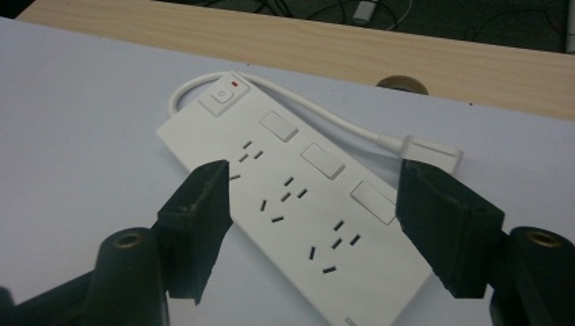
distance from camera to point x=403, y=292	15.8 centimeters
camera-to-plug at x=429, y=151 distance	18.2 centimeters
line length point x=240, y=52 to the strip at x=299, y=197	20.8 centimeters
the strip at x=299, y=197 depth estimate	19.2 centimeters
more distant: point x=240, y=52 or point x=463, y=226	Point x=240, y=52
